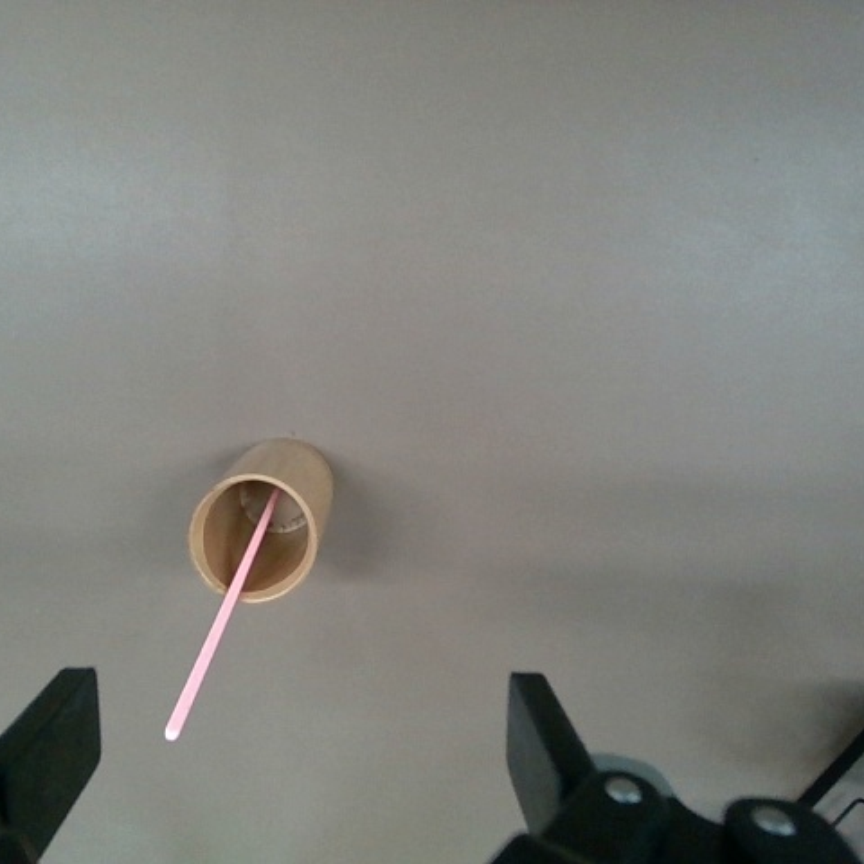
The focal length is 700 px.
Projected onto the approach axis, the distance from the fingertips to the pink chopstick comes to 7.5 in.
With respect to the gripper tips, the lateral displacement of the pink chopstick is 3.0 in left.
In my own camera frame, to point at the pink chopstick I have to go down.
